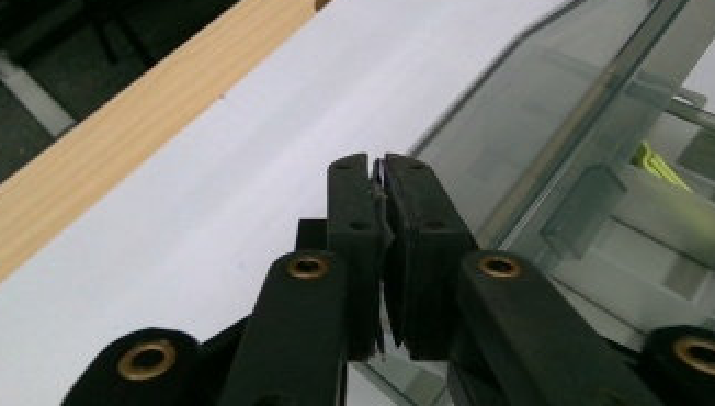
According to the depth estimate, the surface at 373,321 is 8.5 centimetres from the camera.
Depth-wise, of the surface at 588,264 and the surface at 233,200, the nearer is the surface at 588,264.
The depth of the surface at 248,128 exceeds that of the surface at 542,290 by 25.0 centimetres.
